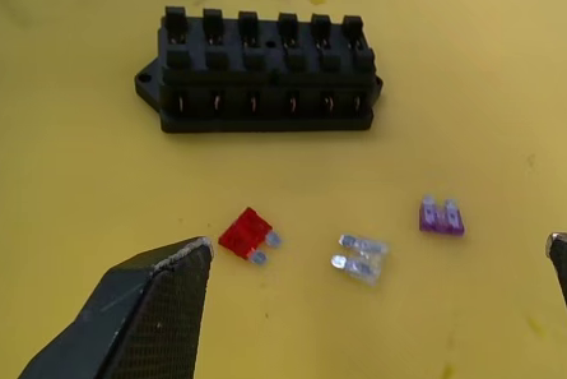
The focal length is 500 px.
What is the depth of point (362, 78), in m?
0.216
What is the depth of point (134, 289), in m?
0.070
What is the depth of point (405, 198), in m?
0.216
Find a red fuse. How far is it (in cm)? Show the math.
Pixel: (249, 232)
Edge pixels: (237, 254), (266, 221)
Apparent size = √((266 − 237)² + (254 − 221)²) = 44 px
Actual size ≈ 1.7 cm
Depth = focal length × actual size / apparent size = 500 × 1.7 / 44 = 19.3 cm
